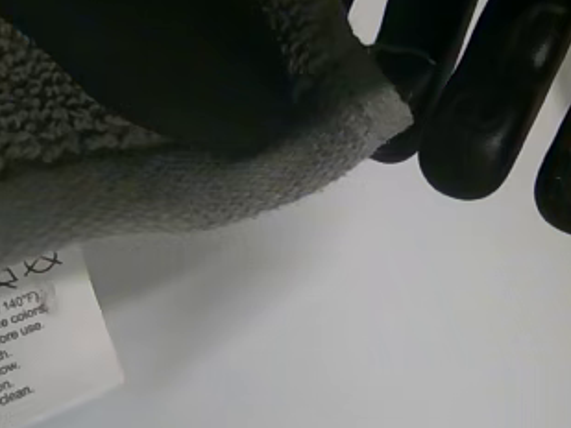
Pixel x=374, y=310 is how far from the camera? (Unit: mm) 286 mm
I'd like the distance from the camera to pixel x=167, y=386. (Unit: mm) 206 mm
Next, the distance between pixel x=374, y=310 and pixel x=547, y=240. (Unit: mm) 223 mm
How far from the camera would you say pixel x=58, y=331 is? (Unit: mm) 184 mm
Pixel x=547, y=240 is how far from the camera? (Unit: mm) 462 mm
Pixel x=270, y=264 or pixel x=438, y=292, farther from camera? Pixel x=438, y=292
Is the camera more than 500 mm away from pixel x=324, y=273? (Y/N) N
